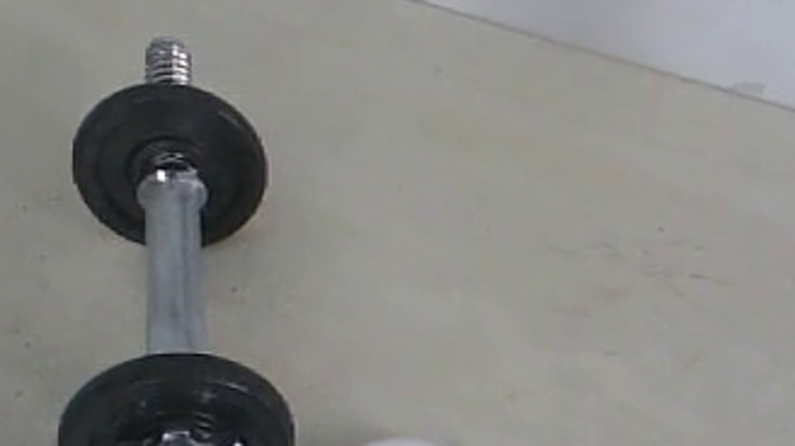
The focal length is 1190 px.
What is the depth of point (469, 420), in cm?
55.5
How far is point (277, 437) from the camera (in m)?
0.50
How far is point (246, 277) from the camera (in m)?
0.62
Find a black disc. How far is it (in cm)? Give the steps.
Location: (149, 122)
Opposite edges: (73, 160), (264, 166)
Apparent size = sqrt((264 - 73)^2 + (166 - 160)^2) = 191 px
Real size: about 9.0 cm
Depth = focal length * real size / apparent size = 1190 * 9.0 / 191 = 56.1 cm
